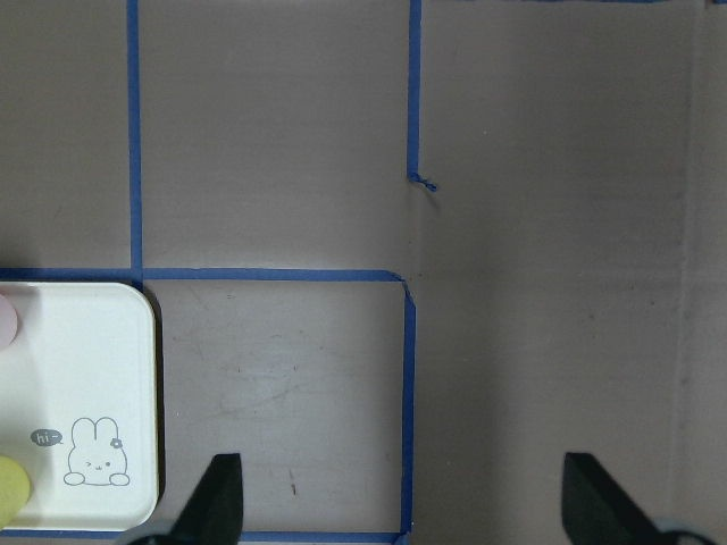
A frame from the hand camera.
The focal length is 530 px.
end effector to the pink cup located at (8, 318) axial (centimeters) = 28.7
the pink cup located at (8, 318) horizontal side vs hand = left
